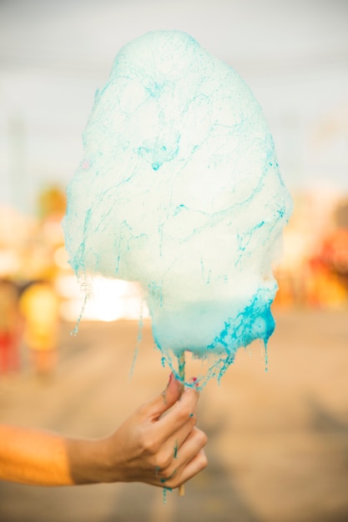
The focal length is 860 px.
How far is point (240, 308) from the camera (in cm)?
91.3
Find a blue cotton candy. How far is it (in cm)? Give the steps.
Position in the image: (181, 196)
Endpoints: (148, 33), (219, 373)
Span in the image = sqrt((219 - 148)**2 + (373 - 33)**2) = 347 px
Real span ~ 37.4 cm
Depth = focal length * real span / span in the image = 860 * 37.4 / 347 = 92.7 cm
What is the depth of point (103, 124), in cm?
94.0
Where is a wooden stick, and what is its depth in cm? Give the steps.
Position in the image: (183, 379)
Endpoints: (181, 496), (183, 351)
Span in the image = sqrt((183 - 181)**2 + (496 - 351)**2) = 145 px
Real span ~ 15.3 cm
Depth = focal length * real span / span in the image = 860 * 15.3 / 145 = 90.7 cm
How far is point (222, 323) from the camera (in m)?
0.910
